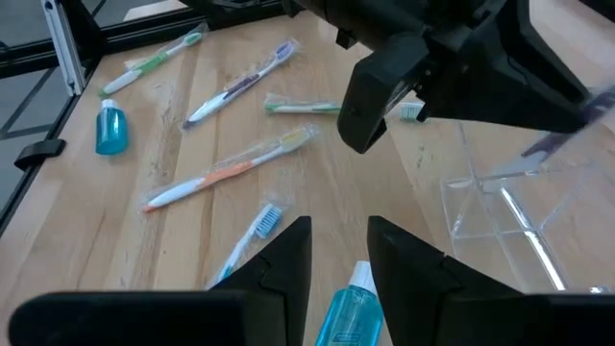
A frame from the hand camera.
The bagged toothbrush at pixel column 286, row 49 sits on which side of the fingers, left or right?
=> left
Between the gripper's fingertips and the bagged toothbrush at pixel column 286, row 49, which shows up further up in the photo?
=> the bagged toothbrush at pixel column 286, row 49
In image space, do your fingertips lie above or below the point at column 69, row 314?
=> above
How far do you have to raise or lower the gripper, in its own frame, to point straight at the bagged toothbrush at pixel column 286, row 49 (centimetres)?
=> 6.7cm up
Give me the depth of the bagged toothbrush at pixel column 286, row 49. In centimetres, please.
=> roughly 42.4cm
